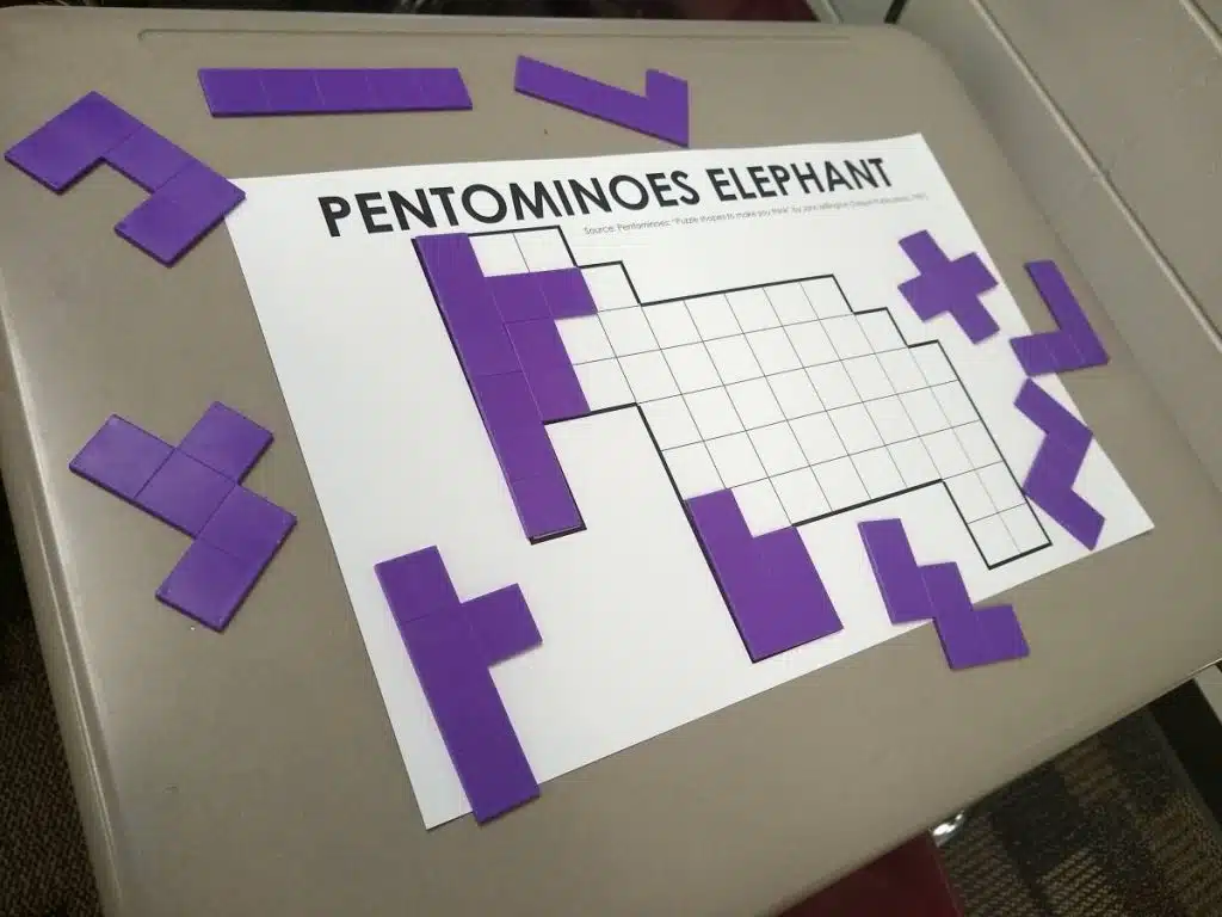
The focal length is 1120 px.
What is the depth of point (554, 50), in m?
0.44
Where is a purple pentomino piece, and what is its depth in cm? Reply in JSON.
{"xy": [464, 672], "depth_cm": 31.3}
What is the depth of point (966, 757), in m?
0.36
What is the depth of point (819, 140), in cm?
47.3
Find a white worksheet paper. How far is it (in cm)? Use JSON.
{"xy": [610, 459], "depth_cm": 35.6}
